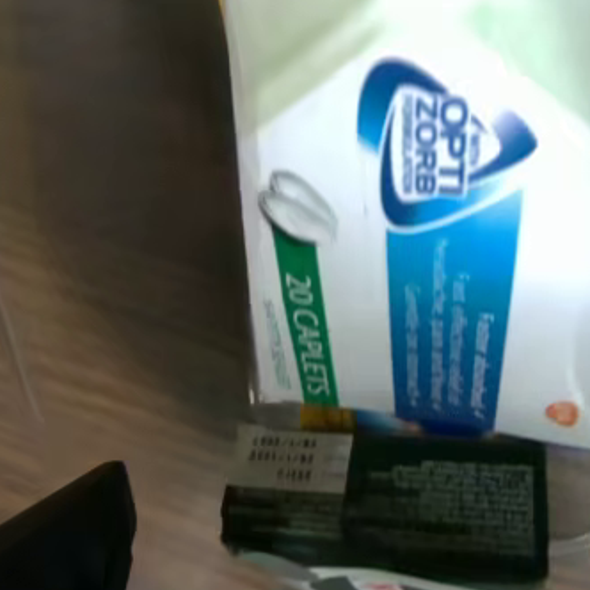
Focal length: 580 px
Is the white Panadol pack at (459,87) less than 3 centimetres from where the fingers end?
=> Nope
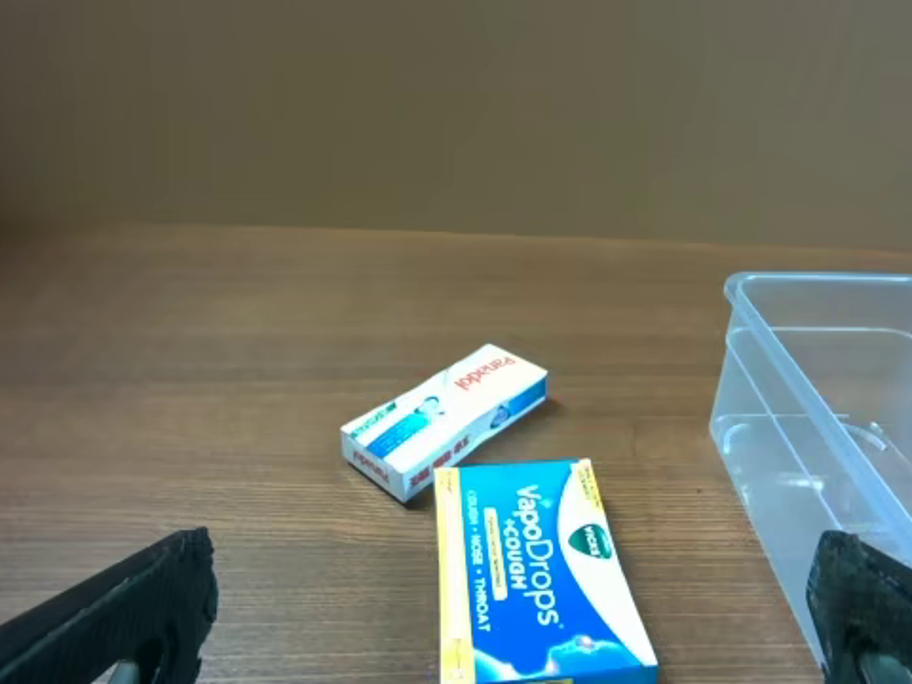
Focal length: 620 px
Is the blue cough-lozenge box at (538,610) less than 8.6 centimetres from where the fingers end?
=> Nope
